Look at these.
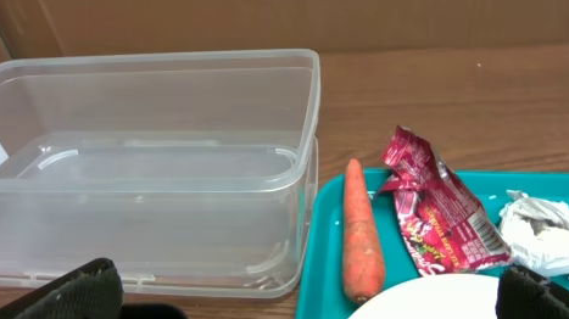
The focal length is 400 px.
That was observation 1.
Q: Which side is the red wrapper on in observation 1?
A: Right
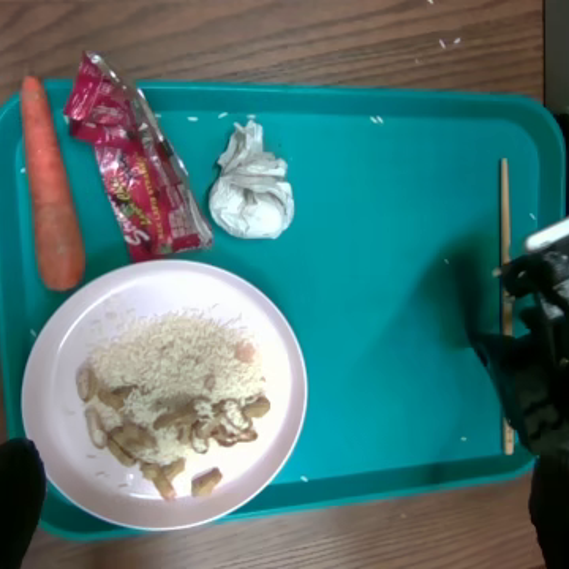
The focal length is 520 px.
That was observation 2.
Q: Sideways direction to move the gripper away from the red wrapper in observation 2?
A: Right
